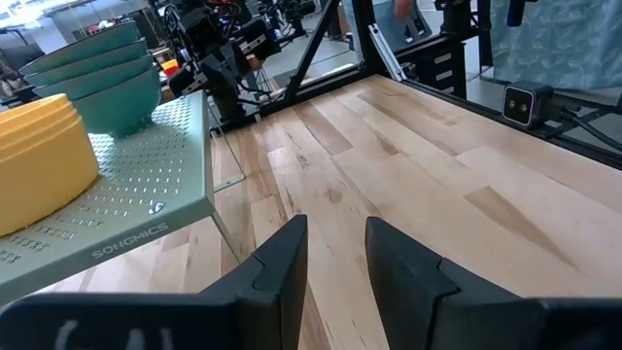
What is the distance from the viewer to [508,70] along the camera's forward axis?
2987 mm

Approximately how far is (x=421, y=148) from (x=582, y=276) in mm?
240

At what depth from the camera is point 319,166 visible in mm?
478

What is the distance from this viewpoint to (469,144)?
1.317 ft

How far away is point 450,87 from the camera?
34.21 inches

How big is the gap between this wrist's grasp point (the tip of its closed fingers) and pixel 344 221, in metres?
0.250

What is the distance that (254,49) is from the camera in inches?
21.50

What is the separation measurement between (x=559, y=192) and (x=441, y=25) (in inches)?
27.85

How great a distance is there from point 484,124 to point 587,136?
112 millimetres

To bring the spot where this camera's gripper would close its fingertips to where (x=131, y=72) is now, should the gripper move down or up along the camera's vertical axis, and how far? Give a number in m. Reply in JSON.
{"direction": "up", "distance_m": 0.128}

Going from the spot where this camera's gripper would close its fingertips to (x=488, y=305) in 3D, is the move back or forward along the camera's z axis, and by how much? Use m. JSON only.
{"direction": "back", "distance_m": 0.064}

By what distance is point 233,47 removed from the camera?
522mm

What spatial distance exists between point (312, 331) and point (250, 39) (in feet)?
1.542

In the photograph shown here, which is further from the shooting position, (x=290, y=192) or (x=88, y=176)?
(x=290, y=192)

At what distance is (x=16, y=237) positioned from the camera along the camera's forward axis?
0.207 metres

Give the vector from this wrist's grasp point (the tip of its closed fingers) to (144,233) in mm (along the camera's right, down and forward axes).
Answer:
(-103, 12, 62)

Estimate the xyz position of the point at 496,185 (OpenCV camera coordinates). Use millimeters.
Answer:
(191, 8, 327)

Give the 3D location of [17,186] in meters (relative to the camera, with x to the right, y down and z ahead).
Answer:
(-0.192, 0.005, 0.201)

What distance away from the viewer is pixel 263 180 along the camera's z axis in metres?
0.497

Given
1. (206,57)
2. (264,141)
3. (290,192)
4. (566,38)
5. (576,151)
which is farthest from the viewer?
(566,38)

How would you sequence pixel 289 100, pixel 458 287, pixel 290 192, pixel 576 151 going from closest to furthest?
pixel 458 287, pixel 576 151, pixel 290 192, pixel 289 100

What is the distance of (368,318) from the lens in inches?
9.87

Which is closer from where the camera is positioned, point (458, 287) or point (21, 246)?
point (458, 287)

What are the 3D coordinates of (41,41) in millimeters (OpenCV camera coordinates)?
(-2524, -1266, 2887)

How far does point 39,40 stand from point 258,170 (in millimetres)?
3609

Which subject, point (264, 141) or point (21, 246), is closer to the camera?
point (21, 246)

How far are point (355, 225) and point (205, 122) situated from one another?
19.3 centimetres
